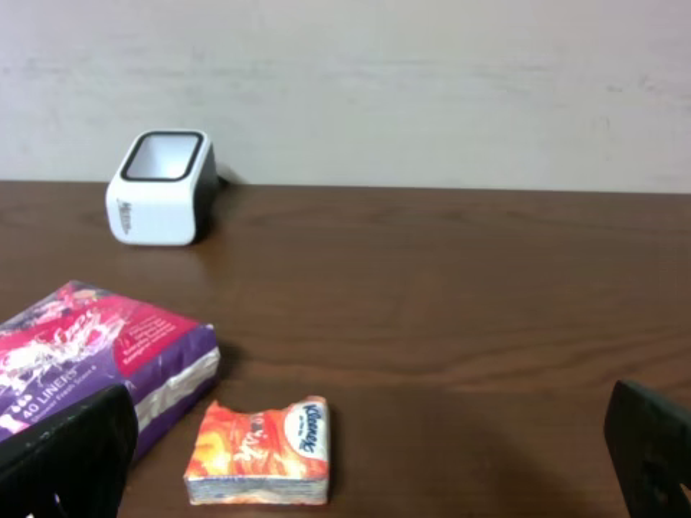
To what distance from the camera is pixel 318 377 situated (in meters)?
0.321

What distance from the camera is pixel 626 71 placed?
0.506 metres

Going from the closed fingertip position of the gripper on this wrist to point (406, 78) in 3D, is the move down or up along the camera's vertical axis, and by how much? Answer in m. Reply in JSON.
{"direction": "up", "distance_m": 0.241}

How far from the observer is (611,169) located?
566 millimetres

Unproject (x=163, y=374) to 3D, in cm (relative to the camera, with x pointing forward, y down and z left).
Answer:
(26.4, 6.5, 10.1)

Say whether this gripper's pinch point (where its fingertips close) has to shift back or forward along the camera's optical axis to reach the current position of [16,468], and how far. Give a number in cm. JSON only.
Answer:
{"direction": "back", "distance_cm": 2.8}

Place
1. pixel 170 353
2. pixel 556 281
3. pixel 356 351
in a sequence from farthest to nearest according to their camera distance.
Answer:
pixel 556 281, pixel 356 351, pixel 170 353

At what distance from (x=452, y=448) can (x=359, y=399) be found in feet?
0.217

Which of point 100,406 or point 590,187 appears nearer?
point 100,406

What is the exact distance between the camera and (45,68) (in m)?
0.556

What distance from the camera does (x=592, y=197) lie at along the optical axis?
564mm

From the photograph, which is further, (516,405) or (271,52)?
(271,52)

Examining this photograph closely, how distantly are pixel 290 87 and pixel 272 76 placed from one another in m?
0.022

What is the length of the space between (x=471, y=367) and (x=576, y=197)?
0.345m

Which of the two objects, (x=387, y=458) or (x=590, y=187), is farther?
(x=590, y=187)

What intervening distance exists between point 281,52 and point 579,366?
44.0 cm

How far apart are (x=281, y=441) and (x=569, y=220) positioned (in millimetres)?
416

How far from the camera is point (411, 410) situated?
295mm

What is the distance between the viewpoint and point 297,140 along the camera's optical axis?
58.0 centimetres

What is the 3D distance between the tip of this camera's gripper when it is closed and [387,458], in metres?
0.191

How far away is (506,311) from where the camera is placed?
0.379 metres

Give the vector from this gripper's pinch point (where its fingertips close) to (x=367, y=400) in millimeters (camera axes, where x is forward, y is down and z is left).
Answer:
(208, 57, -11)

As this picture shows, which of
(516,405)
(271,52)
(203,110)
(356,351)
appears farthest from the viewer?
(203,110)

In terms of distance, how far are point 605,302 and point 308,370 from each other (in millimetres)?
256

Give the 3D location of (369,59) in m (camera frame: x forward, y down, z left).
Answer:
(0.523, -0.224, -0.028)

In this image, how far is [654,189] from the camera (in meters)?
0.576

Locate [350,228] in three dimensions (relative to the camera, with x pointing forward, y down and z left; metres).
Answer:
(0.506, -0.033, -0.006)
